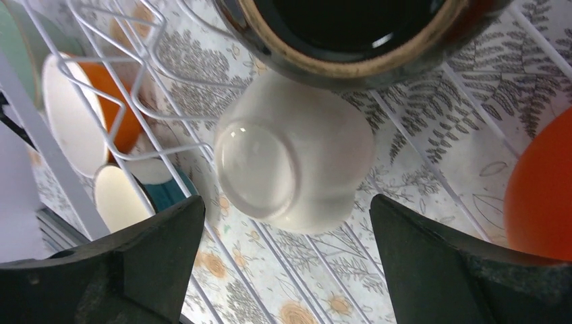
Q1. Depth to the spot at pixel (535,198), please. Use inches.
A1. about 4.1in

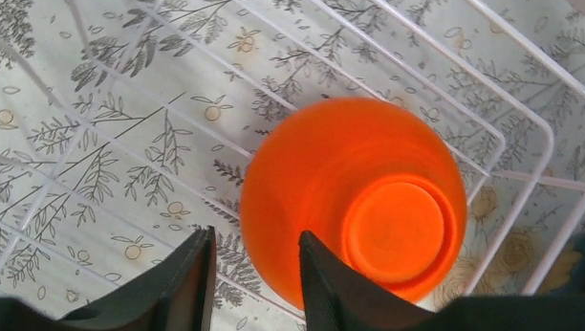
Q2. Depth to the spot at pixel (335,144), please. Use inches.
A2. about 6.8in

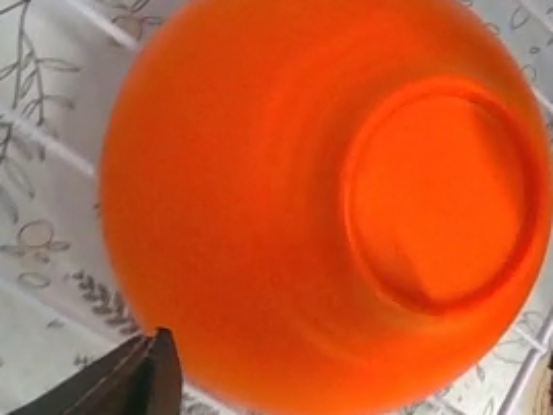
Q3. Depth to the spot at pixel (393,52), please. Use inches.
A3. about 6.9in

